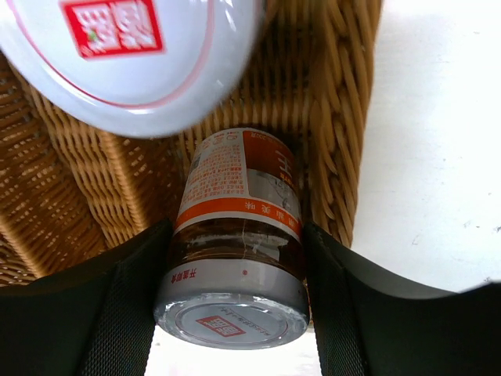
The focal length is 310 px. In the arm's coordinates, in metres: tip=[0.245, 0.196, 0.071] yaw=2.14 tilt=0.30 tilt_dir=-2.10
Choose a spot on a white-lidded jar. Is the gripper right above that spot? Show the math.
White-lidded jar: pixel (239, 196)
Spot straight below the gripper: (237, 226)
Offset right in the picture: about 0.003 m
Offset up in the picture: about 0.029 m
Picture right, in the arm's axes = (cos(yaw), sin(yaw)) = (cos(2.14), sin(2.14)) = (-0.539, 0.842)
Picture up, in the arm's axes = (-sin(yaw), cos(yaw)) = (-0.842, -0.539)
Move = offset right * picture right + offset up * picture up = 0.003 * (-0.539, 0.842) + 0.029 * (-0.842, -0.539) = (-0.026, -0.013) m
Goal = tip + move = (0.245, 0.196) + (-0.026, -0.013) = (0.219, 0.183) m
Distance to move = sqrt((-0.026)^2 + (-0.013)^2) = 0.029 m
Lined up (within 0.02 m)? 0.029 >= 0.02, so no
